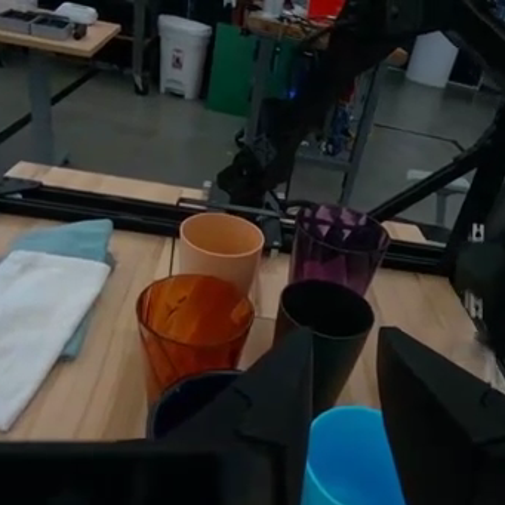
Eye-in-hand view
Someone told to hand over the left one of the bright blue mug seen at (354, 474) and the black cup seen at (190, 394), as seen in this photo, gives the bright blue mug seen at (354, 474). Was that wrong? yes
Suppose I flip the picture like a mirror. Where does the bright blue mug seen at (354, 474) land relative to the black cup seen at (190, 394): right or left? left
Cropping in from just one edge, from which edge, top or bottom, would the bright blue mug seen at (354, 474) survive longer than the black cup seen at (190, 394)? top
